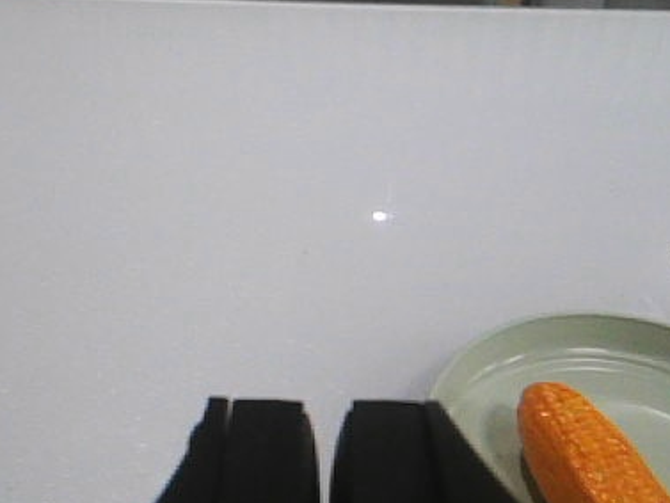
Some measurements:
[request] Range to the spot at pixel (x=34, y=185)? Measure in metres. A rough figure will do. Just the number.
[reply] 0.59
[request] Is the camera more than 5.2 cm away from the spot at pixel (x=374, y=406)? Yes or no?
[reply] Yes
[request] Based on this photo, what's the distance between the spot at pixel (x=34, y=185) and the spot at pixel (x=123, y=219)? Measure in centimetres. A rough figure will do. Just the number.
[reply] 8
